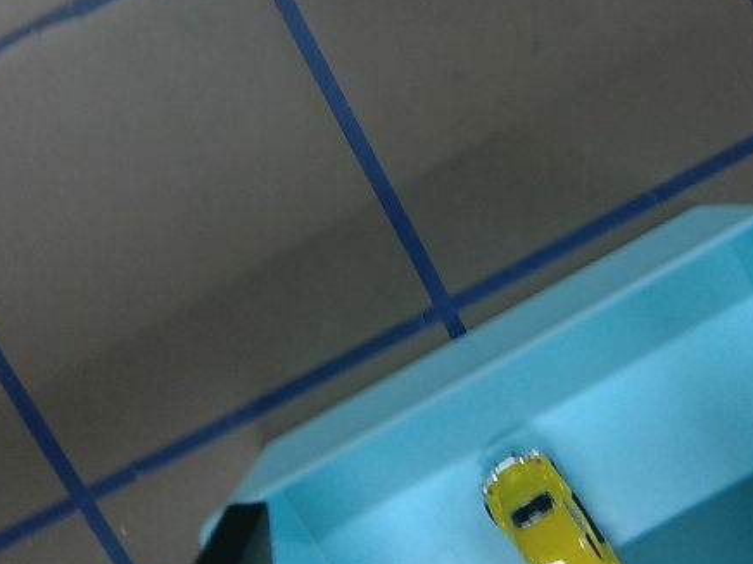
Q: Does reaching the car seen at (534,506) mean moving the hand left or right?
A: right
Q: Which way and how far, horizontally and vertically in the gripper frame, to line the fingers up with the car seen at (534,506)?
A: The gripper should go 3.4 cm right and 13.0 cm down.
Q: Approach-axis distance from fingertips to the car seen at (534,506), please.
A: About 27.6 cm, forward only.
